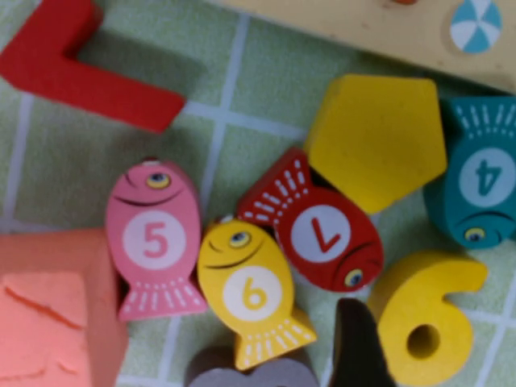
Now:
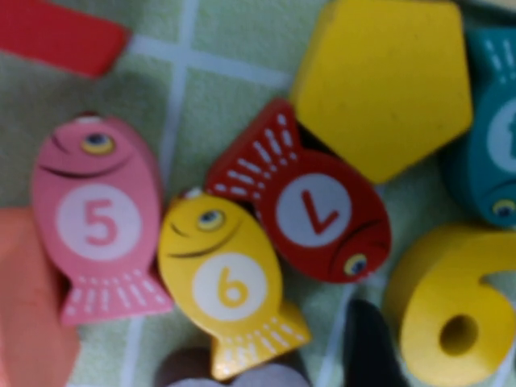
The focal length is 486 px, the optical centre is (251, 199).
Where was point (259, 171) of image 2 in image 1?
[278, 202]
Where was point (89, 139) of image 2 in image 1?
[152, 177]
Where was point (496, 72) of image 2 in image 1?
[465, 130]
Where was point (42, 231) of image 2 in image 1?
[112, 245]
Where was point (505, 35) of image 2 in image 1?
[471, 103]
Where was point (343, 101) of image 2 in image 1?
[345, 151]
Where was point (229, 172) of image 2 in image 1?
[255, 203]
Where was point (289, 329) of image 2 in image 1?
[299, 329]
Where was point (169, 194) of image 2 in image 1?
[207, 220]
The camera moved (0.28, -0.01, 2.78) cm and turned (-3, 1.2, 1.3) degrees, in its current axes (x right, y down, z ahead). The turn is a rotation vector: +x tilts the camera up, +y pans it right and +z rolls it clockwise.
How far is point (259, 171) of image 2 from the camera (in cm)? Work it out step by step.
Match in image 1: (278, 202)
Lens distortion: small
Without the rotation = (278, 202) rotated by (3, -1.2, -1.3) degrees = (268, 176)
Shift in x = 268 - 259 = 9 px, too small to triangulate
Depth by eye: about 9.6 cm
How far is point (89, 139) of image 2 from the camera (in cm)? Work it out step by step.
Match in image 1: (152, 177)
Lens distortion: small
Without the rotation = (152, 177) rotated by (3, -1.2, -1.3) degrees = (140, 154)
Shift in x = 140 - 89 = 51 px
Pixels from centre = 140 - 251 = -111 px
Depth = (focal length * move right - pixels from centre * move ahead) / shift = (486 * 0.28 - (-111) * 2.78) / 51 = (136.08 - (-308.58)) / 51 = 444.66 / 51 = 8.7 cm
